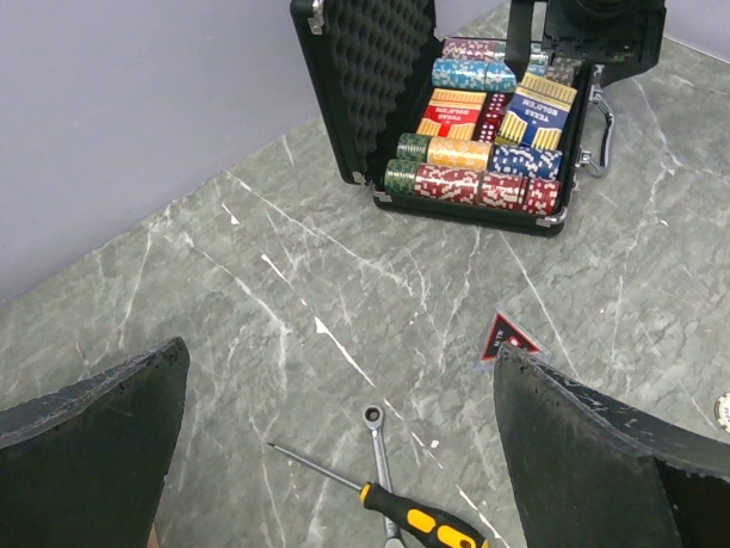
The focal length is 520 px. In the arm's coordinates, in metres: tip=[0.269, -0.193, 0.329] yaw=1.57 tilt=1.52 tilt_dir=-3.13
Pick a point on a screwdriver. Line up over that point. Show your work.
Screwdriver: at (438, 528)
Going straight down, the gripper lands at: (416, 547)
Error right in the image ≈ 0.018 m
Error up in the image ≈ 0.008 m
Image right, in the arm's axes = (cos(yaw), sin(yaw)) = (cos(1.57), sin(1.57)) = (0.001, 1.000)
Image up, in the arm's axes = (-sin(yaw), cos(yaw)) = (-1.000, 0.001)
Move = error right × image right + error up × image up = 0.018 × (0.001, 1.000) + 0.008 × (-1.000, 0.001) = (-0.008, 0.018) m
New position = tip + move = (0.269, -0.193) + (-0.008, 0.018) = (0.261, -0.175) m
Distance to move = √((-0.008)² + 0.018²) = 0.01970 m
Lined up to begin with (within 0.02 m)? 0.01970 < 0.02, so yes
